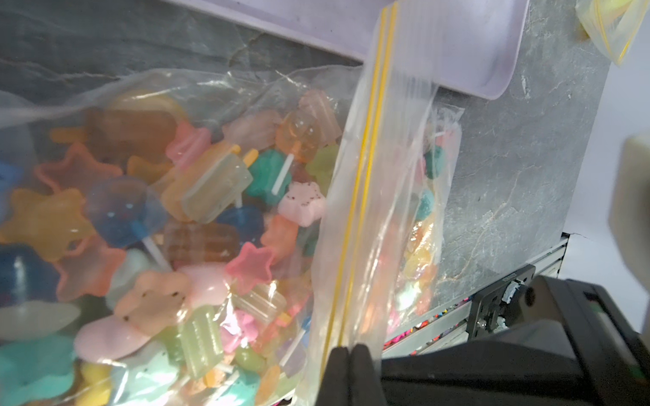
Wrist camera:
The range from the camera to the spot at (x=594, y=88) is 44.1 cm.
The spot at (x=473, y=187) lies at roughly 27.1 cm from the camera.
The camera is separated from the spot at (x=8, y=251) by 8.6 cm.
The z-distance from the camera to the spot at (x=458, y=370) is 8.9 cm.
